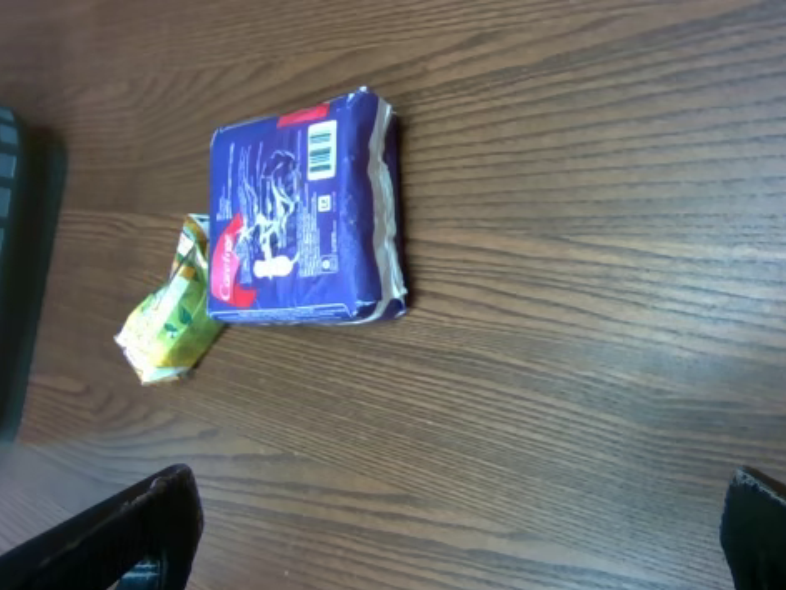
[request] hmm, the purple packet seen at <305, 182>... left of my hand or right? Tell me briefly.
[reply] Left!
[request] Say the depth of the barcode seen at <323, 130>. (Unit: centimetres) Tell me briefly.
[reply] That's 30.3 cm.
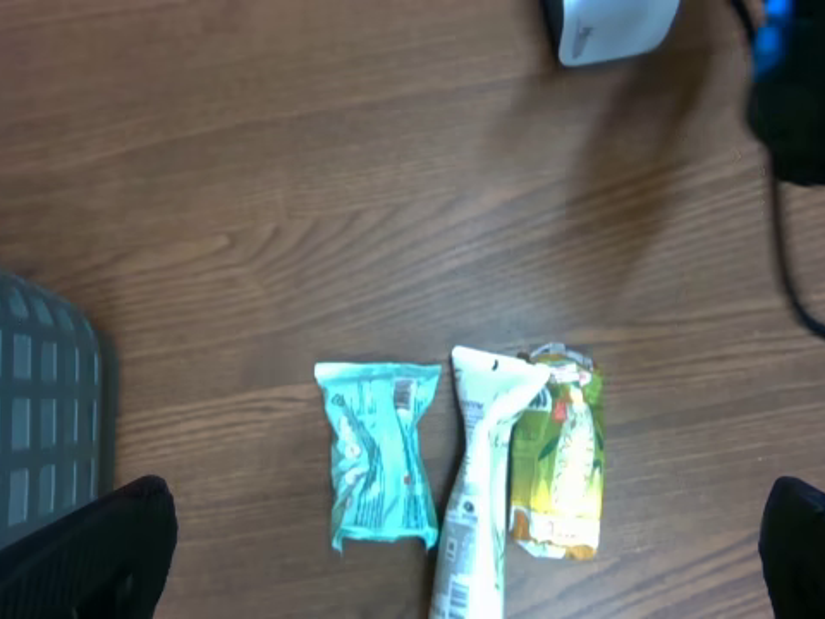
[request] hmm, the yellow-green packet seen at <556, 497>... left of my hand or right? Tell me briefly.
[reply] Right!
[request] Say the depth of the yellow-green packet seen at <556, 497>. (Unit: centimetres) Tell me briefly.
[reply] That's 35.9 cm.
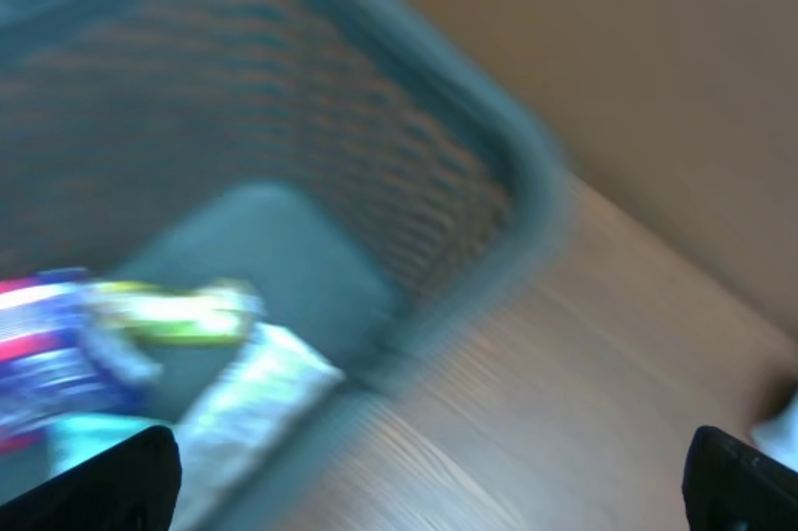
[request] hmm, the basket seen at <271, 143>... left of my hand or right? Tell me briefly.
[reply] Left!
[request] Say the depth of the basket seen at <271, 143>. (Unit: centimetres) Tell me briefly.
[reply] That's 47.1 cm.
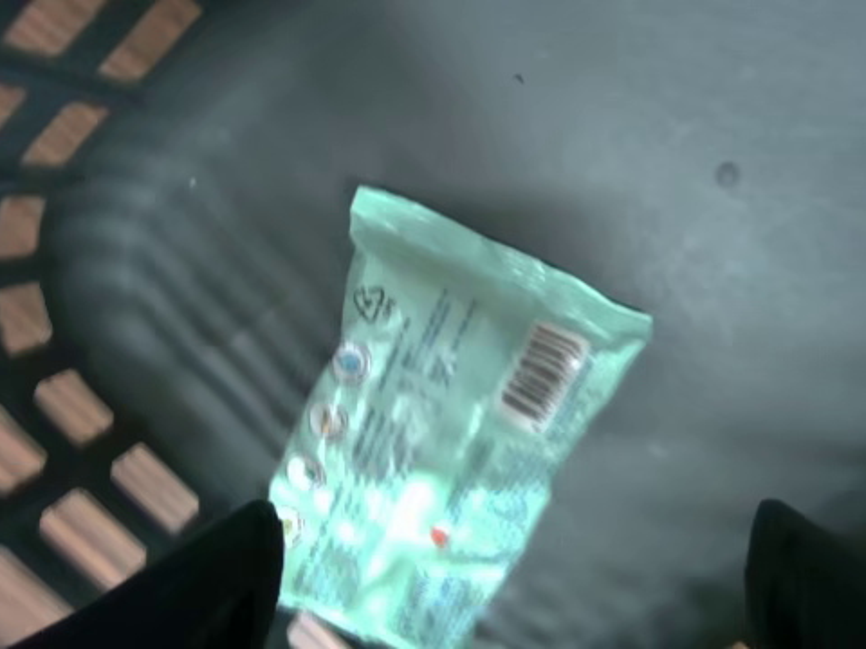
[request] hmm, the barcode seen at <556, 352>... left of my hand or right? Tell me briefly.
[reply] Right!
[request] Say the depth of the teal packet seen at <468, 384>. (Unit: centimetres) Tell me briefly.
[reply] That's 16.0 cm.
